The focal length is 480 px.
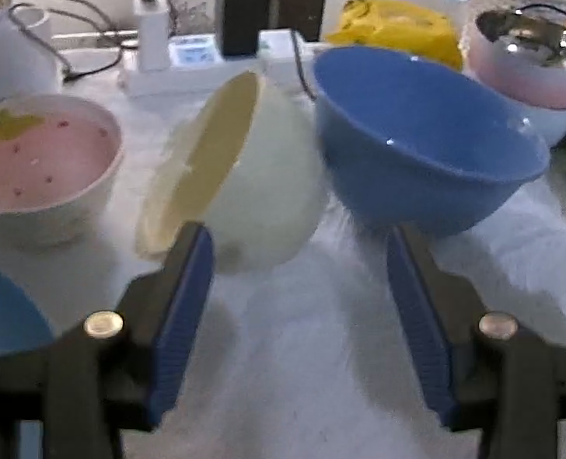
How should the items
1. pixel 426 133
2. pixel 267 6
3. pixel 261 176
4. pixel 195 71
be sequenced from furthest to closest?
pixel 267 6 → pixel 195 71 → pixel 426 133 → pixel 261 176

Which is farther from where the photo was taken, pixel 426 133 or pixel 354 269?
pixel 426 133

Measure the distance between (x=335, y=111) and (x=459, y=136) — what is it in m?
0.148

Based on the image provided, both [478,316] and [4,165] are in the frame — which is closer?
[478,316]

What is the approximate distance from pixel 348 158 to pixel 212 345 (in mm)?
127

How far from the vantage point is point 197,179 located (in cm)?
30.5

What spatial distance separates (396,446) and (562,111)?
286mm

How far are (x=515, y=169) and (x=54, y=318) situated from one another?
11.88 inches

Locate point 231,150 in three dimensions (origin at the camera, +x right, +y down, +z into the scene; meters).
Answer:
(-0.032, -0.049, 0.293)

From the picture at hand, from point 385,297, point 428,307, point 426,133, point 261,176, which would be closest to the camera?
point 428,307

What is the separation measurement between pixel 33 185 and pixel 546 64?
17.24 inches

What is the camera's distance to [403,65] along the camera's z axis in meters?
0.334

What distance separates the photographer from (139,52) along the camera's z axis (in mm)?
388

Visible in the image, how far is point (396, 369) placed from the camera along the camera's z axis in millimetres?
254

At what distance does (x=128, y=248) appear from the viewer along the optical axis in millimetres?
295

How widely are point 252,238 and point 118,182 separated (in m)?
0.150

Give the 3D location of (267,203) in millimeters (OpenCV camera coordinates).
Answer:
(-7, -12, 227)

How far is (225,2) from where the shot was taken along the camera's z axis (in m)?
0.387

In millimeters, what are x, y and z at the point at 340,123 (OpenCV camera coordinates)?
(30, -55, 244)

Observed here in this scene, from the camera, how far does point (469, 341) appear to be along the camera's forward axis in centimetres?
8.2

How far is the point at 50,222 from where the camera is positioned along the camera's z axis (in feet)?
0.816

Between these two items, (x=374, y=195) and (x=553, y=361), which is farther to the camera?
(x=374, y=195)

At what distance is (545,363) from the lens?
72 millimetres
